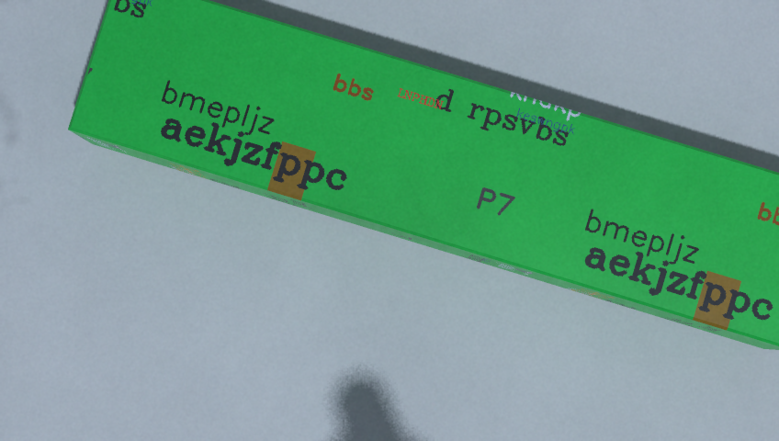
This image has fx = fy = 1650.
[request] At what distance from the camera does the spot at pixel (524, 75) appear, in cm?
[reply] 49.4 cm
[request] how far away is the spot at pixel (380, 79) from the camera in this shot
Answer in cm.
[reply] 45.5 cm
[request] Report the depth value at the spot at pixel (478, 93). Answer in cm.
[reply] 45.4 cm
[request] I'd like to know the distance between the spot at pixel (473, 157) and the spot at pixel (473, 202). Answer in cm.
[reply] 1.2 cm
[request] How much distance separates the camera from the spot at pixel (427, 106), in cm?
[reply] 45.4 cm
